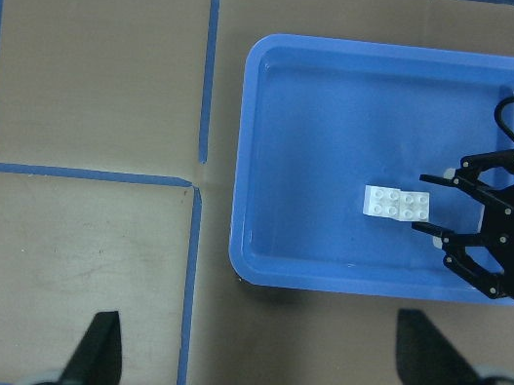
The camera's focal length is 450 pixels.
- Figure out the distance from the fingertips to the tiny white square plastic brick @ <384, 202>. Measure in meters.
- 0.364 m
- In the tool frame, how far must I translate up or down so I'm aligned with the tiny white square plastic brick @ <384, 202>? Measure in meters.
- down 0.031 m
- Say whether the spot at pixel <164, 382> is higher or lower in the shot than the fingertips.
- lower
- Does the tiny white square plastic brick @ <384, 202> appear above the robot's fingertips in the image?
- yes
